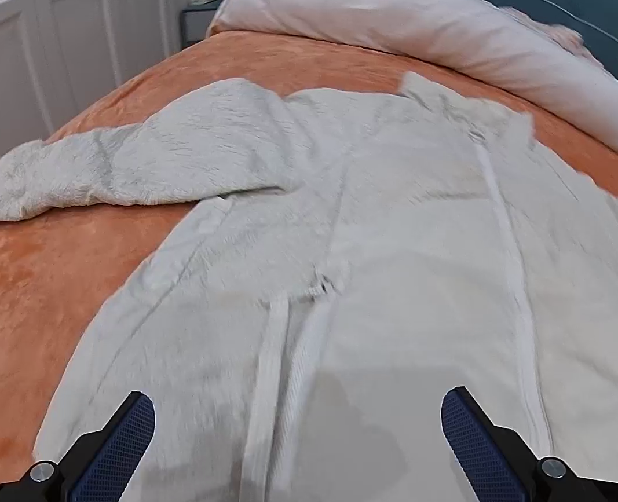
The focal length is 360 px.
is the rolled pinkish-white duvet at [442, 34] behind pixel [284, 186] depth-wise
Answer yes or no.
Yes
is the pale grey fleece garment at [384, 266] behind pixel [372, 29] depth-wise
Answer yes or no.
No
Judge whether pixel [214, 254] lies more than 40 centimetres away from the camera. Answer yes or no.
No
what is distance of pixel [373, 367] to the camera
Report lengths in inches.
7.3 inches
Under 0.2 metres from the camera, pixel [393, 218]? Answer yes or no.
No
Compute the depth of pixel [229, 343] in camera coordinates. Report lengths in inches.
7.6 inches
